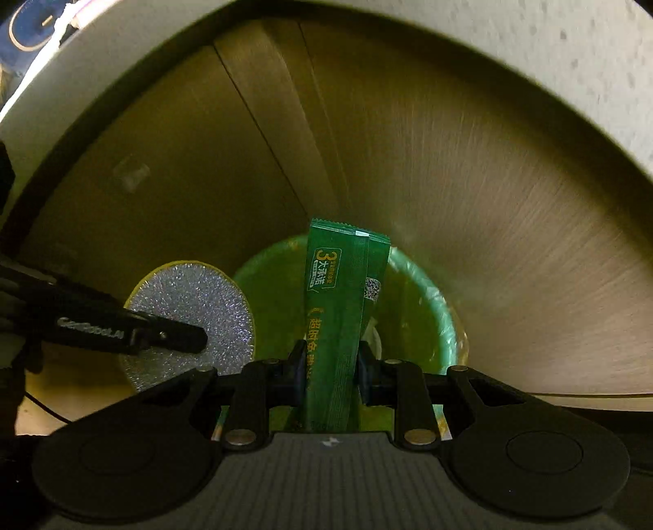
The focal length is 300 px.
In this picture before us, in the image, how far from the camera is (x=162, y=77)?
17.7 cm

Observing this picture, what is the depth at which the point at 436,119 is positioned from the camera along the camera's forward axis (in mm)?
161

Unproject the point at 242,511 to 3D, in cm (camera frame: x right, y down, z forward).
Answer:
(-1.4, 3.7, 3.5)

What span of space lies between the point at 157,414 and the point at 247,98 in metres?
0.281

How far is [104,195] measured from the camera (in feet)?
0.717

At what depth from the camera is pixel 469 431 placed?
54 mm

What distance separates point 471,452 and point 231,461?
4.6cm

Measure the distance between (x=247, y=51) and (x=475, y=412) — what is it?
0.289 meters

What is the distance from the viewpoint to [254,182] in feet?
1.145

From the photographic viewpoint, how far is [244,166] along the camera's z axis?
318 mm

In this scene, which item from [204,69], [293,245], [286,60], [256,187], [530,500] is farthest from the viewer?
[293,245]

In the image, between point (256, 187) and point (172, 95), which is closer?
point (172, 95)

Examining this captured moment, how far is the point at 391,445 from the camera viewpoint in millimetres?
54

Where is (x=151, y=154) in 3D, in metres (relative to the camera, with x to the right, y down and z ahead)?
(-0.162, -0.111, 0.226)

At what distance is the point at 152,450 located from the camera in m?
0.044

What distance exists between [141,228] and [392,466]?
0.329m

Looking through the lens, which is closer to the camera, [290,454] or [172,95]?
[290,454]

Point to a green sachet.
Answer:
(340, 309)
